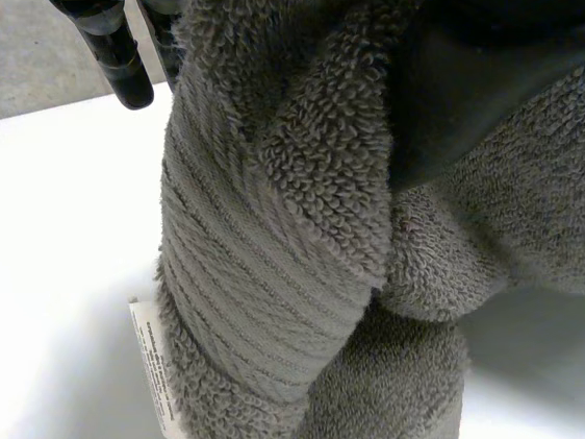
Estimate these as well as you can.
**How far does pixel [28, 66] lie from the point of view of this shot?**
approx. 575 mm

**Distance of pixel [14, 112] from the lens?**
approx. 583 mm

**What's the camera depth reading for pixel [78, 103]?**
approx. 614 mm

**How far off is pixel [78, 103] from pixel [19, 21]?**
approx. 120 mm

